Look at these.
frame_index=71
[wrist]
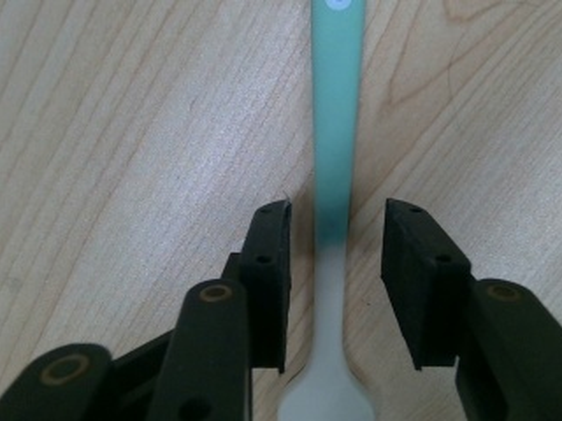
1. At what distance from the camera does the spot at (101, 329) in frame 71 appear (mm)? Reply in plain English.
Measured from the camera, the spot at (101, 329) in frame 71 is 131 mm away.
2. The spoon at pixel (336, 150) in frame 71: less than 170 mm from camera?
yes
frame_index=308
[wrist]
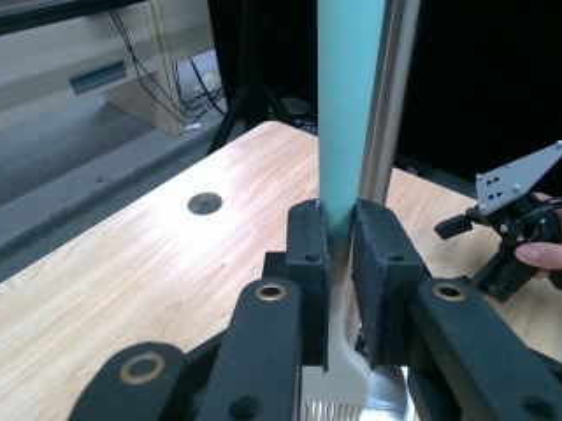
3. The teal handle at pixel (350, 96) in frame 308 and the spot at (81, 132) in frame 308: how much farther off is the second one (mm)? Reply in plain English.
The extra depth of the spot at (81, 132) in frame 308 over the teal handle at pixel (350, 96) in frame 308 is 1873 mm.
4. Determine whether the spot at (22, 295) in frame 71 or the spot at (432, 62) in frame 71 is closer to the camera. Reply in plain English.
Of the spot at (22, 295) in frame 71 and the spot at (432, 62) in frame 71, nearest the camera position is the spot at (432, 62) in frame 71.
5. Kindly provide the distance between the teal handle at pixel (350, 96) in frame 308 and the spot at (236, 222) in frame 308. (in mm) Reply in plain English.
The distance separating the teal handle at pixel (350, 96) in frame 308 and the spot at (236, 222) in frame 308 is roughly 468 mm.
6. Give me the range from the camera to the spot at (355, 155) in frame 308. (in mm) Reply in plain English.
Measured from the camera, the spot at (355, 155) in frame 308 is 90 mm away.
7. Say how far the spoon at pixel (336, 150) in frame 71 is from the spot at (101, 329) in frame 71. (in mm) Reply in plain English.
The distance of the spoon at pixel (336, 150) in frame 71 from the spot at (101, 329) in frame 71 is about 98 mm.
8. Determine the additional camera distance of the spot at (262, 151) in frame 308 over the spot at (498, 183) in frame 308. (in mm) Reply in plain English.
The offset in depth of the spot at (262, 151) in frame 308 relative to the spot at (498, 183) in frame 308 is 309 mm.
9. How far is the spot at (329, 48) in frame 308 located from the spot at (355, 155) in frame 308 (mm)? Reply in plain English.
The estimated distance from the spot at (355, 155) in frame 308 to the spot at (329, 48) in frame 308 is 25 mm.
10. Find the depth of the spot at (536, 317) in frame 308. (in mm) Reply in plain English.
From the lens, the spot at (536, 317) in frame 308 is about 416 mm away.
